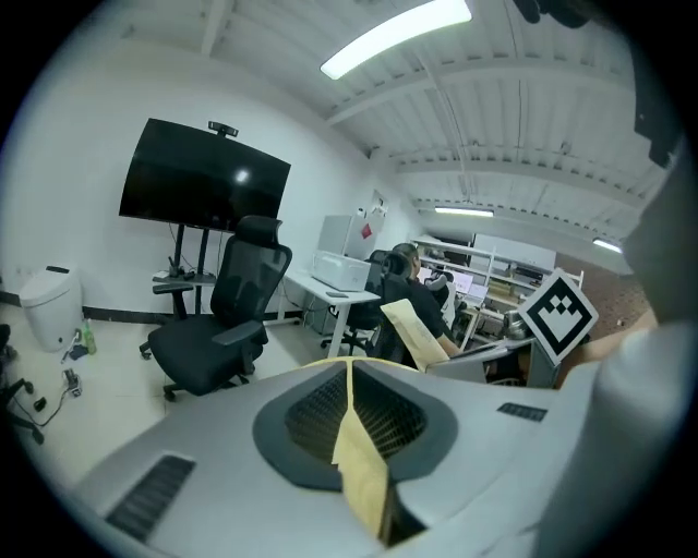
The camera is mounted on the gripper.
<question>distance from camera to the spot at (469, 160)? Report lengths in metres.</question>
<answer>2.716 m</answer>
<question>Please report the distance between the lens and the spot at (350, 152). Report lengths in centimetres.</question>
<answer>305.9 cm</answer>
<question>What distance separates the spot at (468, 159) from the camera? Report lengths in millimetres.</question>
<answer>2724 mm</answer>
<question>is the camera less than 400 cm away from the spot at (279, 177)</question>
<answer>yes</answer>
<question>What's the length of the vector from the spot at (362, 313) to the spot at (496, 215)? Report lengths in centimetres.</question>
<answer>527.9 cm</answer>
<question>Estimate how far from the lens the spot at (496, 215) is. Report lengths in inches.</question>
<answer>157.4 in</answer>
